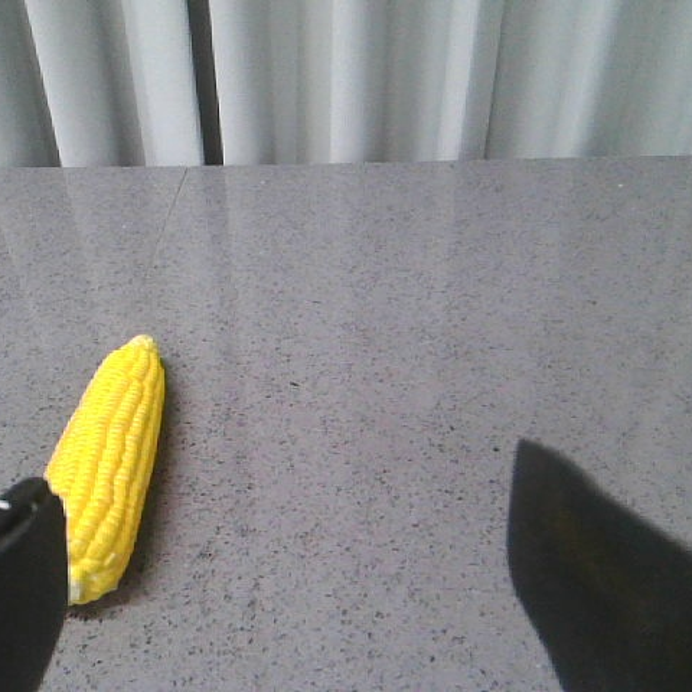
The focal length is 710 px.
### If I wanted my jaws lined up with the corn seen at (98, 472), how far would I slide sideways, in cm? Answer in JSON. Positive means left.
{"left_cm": 8.7}

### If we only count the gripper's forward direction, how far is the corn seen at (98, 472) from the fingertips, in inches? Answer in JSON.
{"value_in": 7.3}

